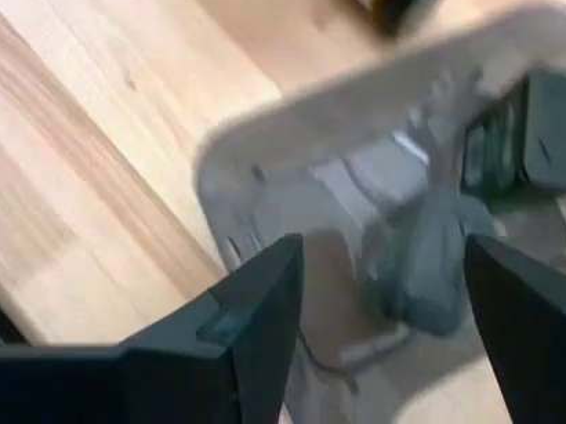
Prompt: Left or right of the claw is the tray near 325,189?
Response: left

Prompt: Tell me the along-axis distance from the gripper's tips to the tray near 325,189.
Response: about 156 mm

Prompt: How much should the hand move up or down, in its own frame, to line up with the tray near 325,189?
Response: down 51 mm

